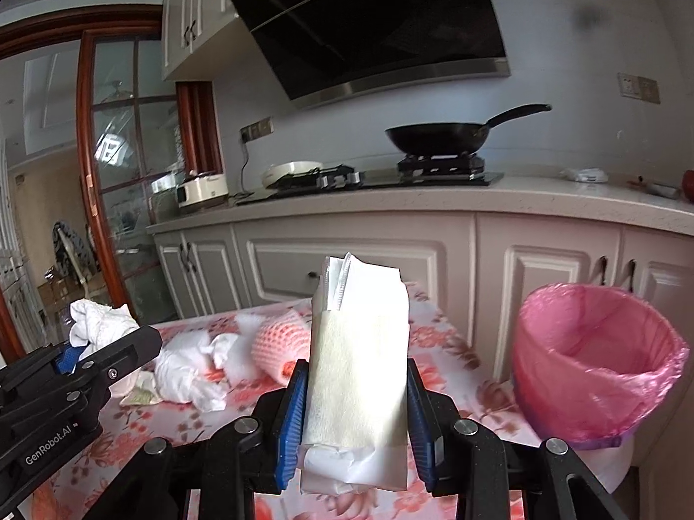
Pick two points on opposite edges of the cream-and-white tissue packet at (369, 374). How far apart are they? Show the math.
Real size ≈ 3.5 cm
Endpoints: (309, 373), (405, 375)
Size in pixels = √((405 - 309)² + (375 - 373)²) = 96 px
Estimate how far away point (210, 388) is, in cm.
35.7
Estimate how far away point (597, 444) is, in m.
0.223
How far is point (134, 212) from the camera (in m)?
1.367
